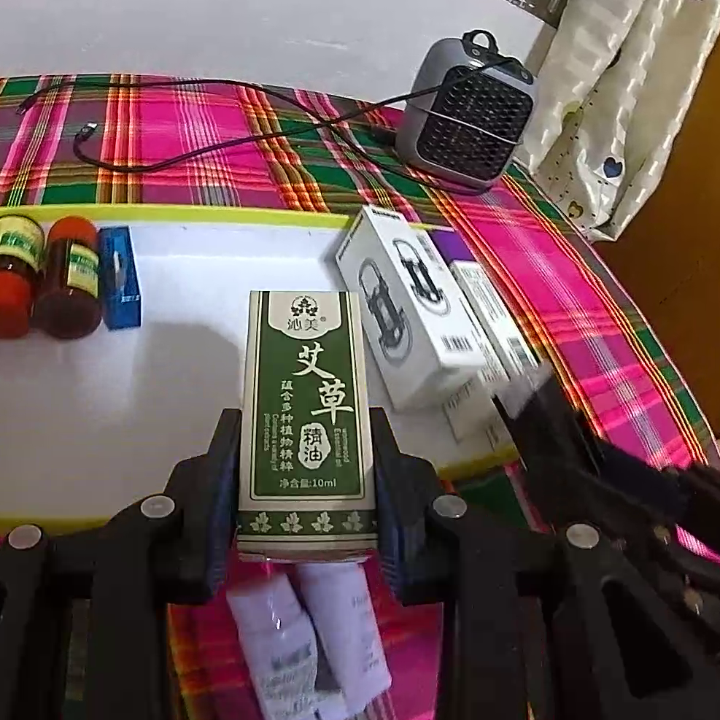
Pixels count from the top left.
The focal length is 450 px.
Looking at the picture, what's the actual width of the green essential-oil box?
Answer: 2.8 centimeters
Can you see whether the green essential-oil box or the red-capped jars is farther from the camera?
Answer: the red-capped jars
